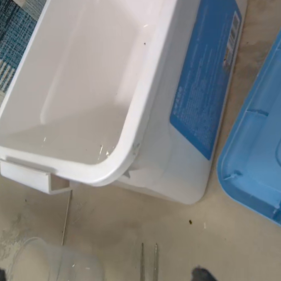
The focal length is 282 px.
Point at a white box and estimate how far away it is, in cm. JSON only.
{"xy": [70, 171], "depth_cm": 21.8}
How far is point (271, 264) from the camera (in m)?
0.253
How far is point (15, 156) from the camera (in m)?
0.286
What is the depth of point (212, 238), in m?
0.295
